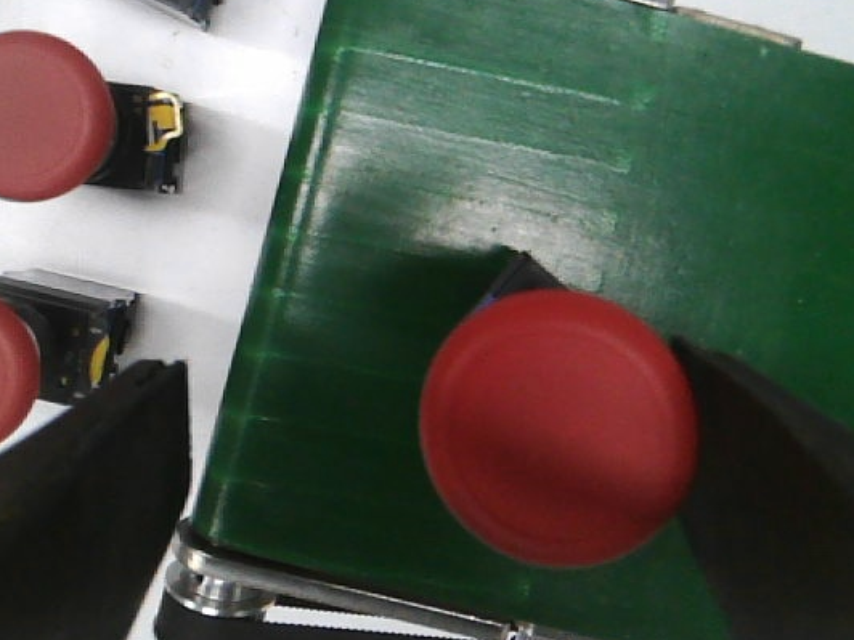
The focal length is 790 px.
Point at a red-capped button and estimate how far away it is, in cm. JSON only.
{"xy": [561, 437], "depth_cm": 10.6}
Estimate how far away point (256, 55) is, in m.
0.250
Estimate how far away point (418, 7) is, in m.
0.183
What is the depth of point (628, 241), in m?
0.187
